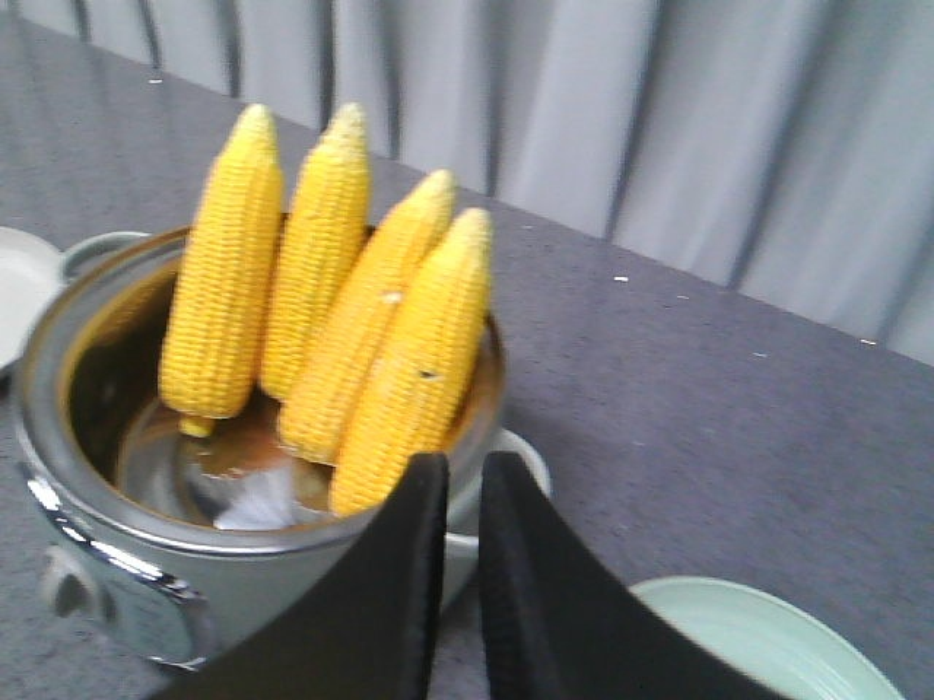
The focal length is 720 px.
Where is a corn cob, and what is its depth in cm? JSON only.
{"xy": [209, 363], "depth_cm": 39.9}
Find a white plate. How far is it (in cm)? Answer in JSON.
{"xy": [740, 623], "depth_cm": 40.2}
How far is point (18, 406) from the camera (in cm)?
31.9
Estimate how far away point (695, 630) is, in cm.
39.8
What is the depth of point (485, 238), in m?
0.373
